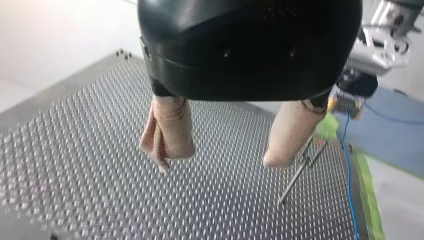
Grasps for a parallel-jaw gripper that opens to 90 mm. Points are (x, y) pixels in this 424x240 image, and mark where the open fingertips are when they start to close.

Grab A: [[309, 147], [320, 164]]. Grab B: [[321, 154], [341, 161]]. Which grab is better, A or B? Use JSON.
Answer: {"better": "A", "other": "misses"}

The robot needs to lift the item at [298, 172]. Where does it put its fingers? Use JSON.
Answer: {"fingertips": [[311, 149], [317, 161]]}

